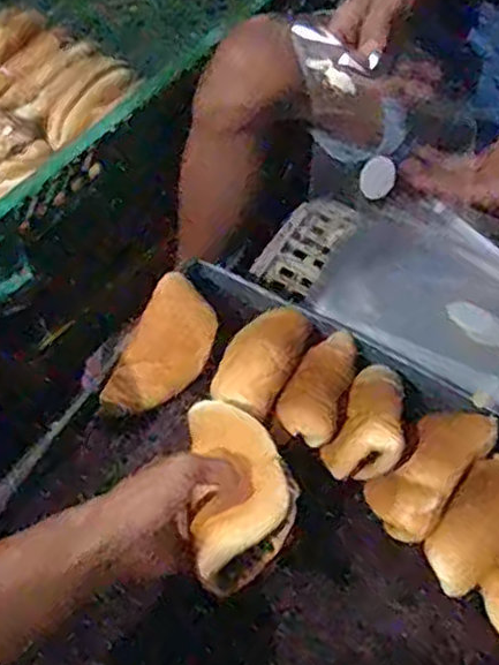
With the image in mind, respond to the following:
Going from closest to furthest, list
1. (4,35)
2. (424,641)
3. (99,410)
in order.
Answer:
1. (424,641)
2. (99,410)
3. (4,35)

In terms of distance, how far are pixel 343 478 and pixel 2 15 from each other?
26.96 inches

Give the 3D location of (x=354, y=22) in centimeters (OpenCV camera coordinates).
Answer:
(8.6, -26.1, 63.9)

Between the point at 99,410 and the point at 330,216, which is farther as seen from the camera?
the point at 330,216

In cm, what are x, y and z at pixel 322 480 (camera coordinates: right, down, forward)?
(6.0, 12.5, 67.9)

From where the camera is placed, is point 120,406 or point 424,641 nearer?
point 424,641

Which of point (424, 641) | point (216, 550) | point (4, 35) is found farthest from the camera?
point (4, 35)

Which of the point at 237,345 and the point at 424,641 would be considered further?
the point at 237,345

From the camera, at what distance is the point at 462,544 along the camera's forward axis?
2.212 ft

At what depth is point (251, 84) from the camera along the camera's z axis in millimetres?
821

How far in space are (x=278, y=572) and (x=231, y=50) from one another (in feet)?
1.723

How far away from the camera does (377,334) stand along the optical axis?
78.9 centimetres

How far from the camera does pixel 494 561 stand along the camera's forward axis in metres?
0.670

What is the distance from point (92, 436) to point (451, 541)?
33.0 centimetres

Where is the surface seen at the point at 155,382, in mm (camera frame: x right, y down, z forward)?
(-94, 48, 747)

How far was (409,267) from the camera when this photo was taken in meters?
0.795

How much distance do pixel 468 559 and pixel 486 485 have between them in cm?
6.9

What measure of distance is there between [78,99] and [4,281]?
0.224 m

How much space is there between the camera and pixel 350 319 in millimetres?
794

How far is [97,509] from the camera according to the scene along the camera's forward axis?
20.66 inches

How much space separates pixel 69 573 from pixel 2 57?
66.6 centimetres

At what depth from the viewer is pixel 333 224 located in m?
0.928

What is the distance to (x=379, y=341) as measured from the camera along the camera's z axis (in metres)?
0.784
